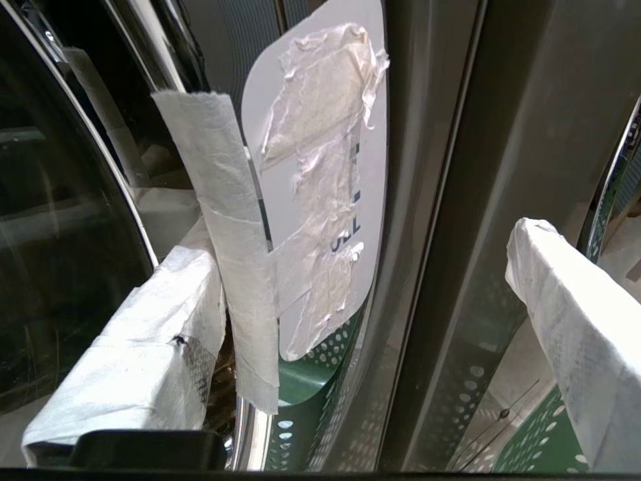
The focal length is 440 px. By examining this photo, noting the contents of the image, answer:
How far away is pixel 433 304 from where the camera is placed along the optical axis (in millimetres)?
292

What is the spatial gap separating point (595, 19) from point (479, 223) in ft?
0.369

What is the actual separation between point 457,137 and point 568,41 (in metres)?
0.064

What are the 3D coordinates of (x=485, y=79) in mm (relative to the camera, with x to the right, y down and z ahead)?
(77, -75, 198)

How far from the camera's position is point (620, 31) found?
199 millimetres

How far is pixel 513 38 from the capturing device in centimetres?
18.5

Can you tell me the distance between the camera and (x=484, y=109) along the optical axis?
0.680ft

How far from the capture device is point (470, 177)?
231mm

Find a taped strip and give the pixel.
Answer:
(233, 248)

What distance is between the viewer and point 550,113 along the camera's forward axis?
21.4 centimetres

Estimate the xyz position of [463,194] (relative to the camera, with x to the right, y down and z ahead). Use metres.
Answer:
(0.080, -0.026, 0.238)

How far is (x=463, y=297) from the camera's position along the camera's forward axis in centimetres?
28.4

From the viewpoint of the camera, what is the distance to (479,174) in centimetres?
22.9
